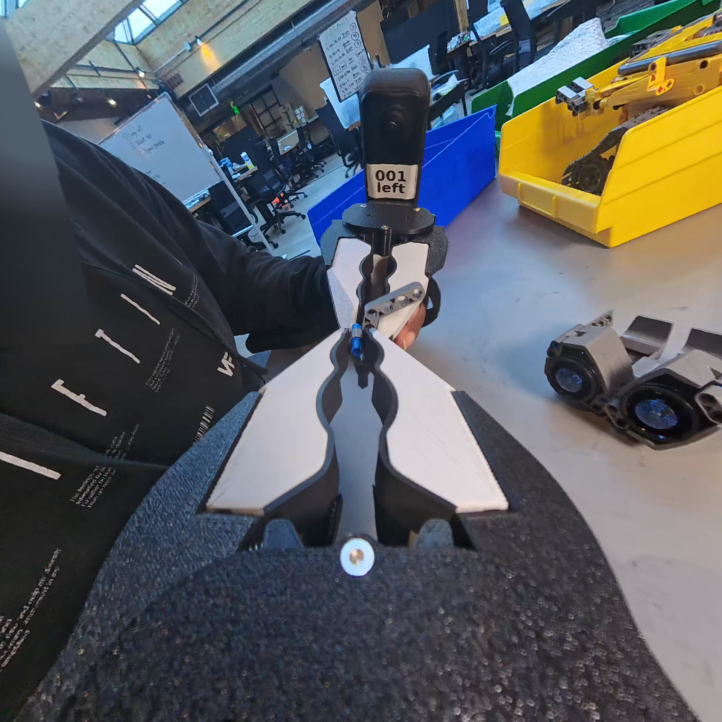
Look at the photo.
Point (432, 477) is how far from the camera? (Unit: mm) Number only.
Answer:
69
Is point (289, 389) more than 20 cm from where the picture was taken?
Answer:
No.
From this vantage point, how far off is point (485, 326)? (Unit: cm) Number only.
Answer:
29.0
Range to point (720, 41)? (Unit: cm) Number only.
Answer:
22.2
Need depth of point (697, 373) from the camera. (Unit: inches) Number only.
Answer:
5.5
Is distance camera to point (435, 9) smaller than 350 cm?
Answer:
No.
